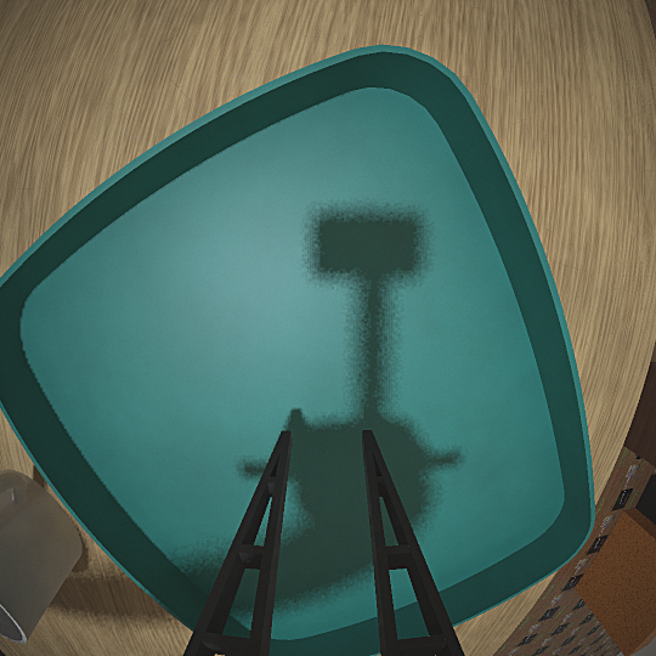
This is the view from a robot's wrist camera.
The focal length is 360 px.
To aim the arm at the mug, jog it 19 cm left and 7 cm down.
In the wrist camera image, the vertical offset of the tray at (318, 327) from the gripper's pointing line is 4 cm up.
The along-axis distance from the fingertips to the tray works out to 3 cm.
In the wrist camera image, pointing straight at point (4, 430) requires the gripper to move down.
